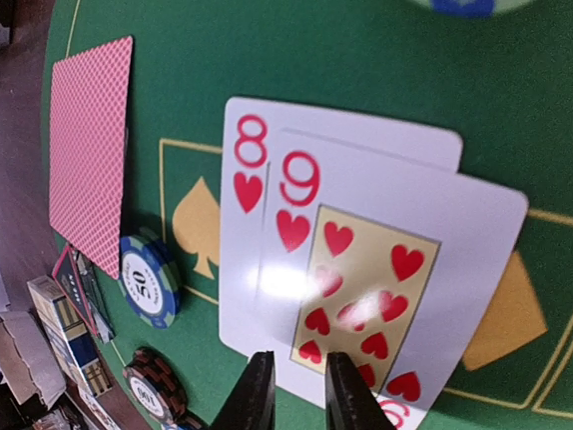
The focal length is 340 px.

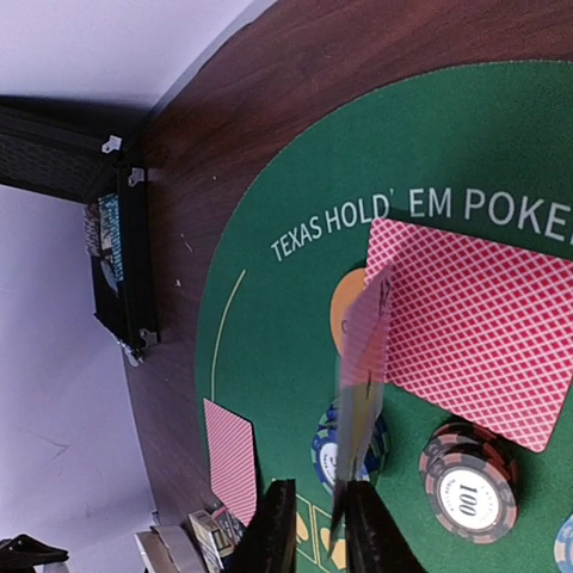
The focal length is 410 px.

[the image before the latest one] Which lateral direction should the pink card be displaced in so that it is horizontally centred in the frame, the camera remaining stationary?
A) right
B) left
A) right

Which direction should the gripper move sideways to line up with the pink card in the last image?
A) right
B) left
A) right

